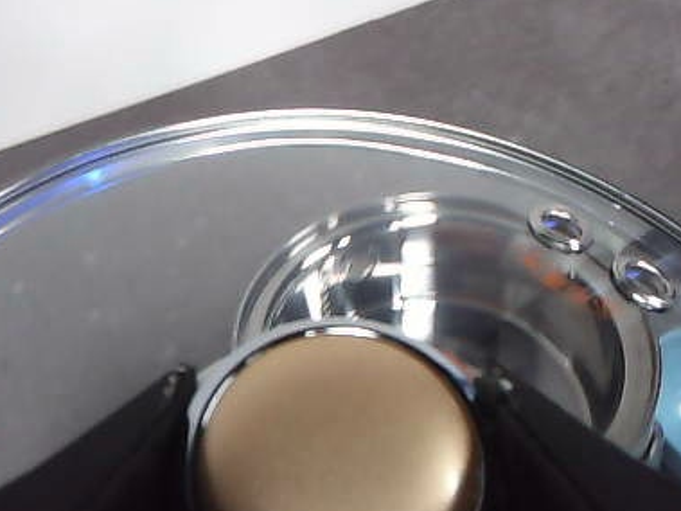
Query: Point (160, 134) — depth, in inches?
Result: 8.4 inches
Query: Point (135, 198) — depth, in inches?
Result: 8.2 inches
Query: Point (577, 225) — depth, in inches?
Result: 8.0 inches
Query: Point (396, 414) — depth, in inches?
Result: 4.2 inches
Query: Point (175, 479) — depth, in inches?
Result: 4.4 inches
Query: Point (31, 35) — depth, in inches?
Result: 30.7 inches
